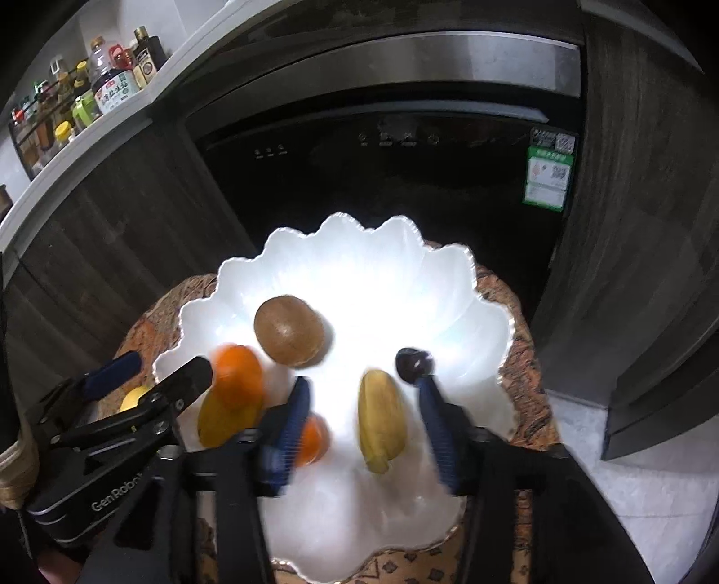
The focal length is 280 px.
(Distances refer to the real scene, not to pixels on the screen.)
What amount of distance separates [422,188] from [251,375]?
0.268 meters

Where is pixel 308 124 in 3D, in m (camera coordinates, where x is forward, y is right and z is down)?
(0.284, -0.068, -0.228)

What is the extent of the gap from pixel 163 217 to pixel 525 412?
64.0 cm

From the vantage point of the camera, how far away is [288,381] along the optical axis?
232 mm

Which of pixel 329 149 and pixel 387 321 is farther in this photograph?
pixel 329 149

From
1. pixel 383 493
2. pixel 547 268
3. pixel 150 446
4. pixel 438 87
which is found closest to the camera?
pixel 150 446

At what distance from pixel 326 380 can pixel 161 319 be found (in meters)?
0.313

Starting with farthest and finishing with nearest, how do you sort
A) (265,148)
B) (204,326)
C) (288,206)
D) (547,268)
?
(288,206) > (265,148) > (547,268) > (204,326)

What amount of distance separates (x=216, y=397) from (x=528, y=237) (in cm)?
35.6

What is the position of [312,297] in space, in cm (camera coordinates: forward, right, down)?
(26.6, -5.0, -1.1)

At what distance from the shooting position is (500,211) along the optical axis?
26.8cm

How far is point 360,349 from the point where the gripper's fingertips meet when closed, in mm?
104

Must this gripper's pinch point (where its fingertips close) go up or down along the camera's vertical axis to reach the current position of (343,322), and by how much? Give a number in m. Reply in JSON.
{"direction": "up", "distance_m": 0.024}

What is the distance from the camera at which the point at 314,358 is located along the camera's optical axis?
0.240 metres

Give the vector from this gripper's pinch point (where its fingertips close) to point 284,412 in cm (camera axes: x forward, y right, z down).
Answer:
(-3.9, -2.9, 0.0)

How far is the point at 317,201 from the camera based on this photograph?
0.401 meters

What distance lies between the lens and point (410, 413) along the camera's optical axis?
0.616 ft

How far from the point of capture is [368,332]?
24.0cm

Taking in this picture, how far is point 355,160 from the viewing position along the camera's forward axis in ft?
1.001

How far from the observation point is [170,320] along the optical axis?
0.341 meters

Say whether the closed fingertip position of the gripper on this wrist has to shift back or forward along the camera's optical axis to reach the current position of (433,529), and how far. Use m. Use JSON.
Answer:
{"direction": "back", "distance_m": 0.031}

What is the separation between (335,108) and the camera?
10.04 inches

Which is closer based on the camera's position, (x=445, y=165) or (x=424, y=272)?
(x=424, y=272)

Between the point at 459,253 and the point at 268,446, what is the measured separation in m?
0.169

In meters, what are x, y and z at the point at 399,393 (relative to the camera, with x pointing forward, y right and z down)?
(0.200, 0.027, 0.063)

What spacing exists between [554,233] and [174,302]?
1.740 feet
